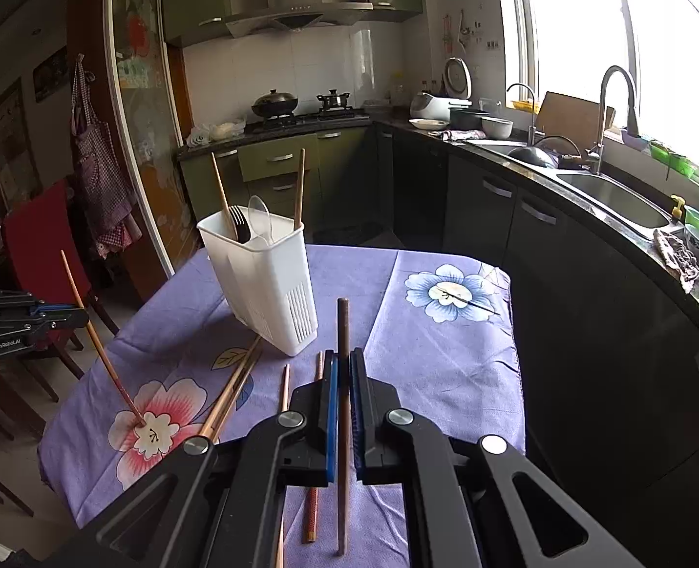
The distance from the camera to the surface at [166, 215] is 1.401 m.
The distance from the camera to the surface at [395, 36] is 1.800 m.
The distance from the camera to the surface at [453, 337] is 0.368 m.
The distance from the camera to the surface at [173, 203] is 1.504 m.
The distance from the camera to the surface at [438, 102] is 1.305 m.
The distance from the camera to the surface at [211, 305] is 0.457 m.
